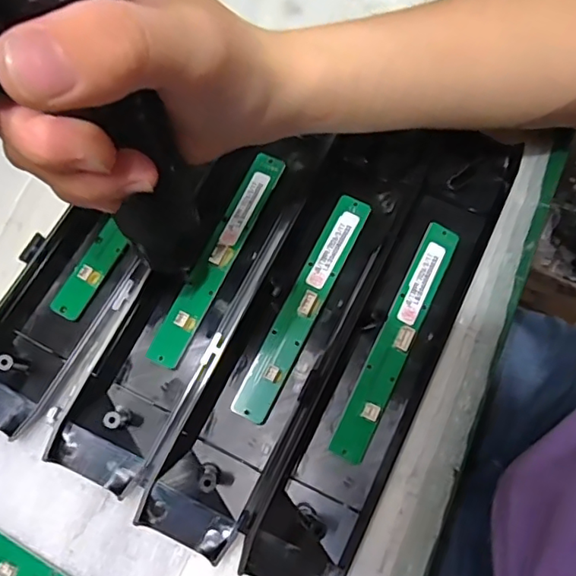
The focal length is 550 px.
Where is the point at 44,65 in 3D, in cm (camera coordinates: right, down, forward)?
(-5.3, -4.9, 12.2)

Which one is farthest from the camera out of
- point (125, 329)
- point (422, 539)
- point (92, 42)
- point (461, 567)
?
point (461, 567)

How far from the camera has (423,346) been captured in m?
0.297

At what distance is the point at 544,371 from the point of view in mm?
464

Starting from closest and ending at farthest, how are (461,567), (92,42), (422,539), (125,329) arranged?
(92,42), (422,539), (125,329), (461,567)

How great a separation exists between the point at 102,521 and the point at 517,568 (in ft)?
0.929

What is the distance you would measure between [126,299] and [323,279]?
0.108m

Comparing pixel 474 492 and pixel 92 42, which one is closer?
pixel 92 42

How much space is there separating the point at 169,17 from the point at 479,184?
0.238 metres

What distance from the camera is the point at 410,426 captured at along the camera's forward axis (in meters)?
0.294

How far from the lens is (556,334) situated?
0.491m

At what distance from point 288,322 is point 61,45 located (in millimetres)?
199

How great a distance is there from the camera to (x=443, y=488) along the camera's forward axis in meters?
0.285

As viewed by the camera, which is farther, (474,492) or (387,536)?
(474,492)

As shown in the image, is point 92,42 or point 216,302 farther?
point 216,302

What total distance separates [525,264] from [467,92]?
0.114 meters

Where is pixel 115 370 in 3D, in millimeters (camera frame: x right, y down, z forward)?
(-97, 46, 307)

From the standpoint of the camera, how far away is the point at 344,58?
0.215 m

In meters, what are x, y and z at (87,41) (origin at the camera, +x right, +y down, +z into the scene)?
(-0.045, -0.055, 0.124)

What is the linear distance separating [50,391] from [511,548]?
0.329 meters

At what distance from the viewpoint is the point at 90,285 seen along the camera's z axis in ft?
1.034

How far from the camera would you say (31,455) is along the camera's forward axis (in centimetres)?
30.0

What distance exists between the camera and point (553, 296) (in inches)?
38.56
